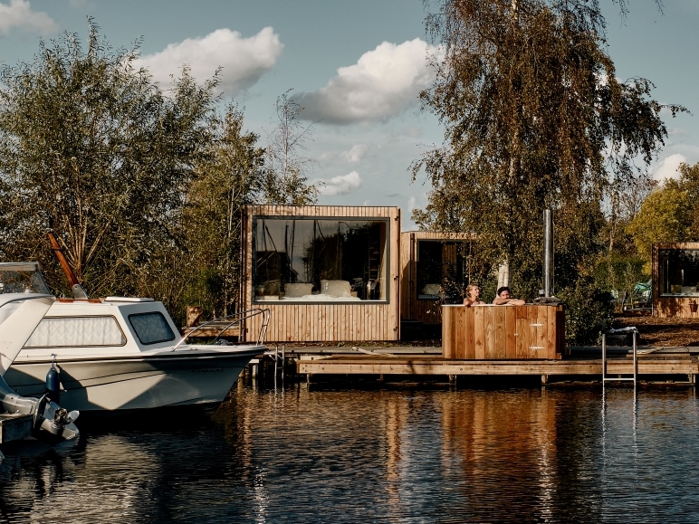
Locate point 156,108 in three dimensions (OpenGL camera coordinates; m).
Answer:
(-4.26, 3.39, -25.94)

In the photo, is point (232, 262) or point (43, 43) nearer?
point (43, 43)

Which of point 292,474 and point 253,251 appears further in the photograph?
point 253,251

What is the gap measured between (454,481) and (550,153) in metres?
16.7

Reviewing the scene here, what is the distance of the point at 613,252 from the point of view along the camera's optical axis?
63.3m

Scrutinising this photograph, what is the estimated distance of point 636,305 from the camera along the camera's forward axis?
4740 centimetres

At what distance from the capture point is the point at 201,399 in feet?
54.0

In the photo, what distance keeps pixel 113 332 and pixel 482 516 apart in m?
8.29

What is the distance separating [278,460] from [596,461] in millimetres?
3227

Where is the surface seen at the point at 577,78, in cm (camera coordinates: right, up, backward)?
(499, 402, -2582)

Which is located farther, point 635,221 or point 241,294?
point 635,221

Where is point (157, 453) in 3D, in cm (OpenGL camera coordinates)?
(-208, -209, -1282)

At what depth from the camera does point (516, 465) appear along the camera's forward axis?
38.2ft

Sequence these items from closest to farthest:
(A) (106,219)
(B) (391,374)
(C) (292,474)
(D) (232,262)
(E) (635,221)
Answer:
(C) (292,474)
(B) (391,374)
(A) (106,219)
(D) (232,262)
(E) (635,221)

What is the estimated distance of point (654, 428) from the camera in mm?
14462

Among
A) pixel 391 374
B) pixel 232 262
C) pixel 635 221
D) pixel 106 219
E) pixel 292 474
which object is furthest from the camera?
pixel 635 221

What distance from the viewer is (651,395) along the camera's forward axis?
61.4 feet

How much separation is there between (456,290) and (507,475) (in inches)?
816

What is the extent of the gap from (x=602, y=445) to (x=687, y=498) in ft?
10.4

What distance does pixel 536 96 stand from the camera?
25259 mm

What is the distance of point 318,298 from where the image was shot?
2465 cm

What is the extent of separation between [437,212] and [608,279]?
71.0 ft

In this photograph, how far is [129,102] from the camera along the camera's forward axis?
83.4ft
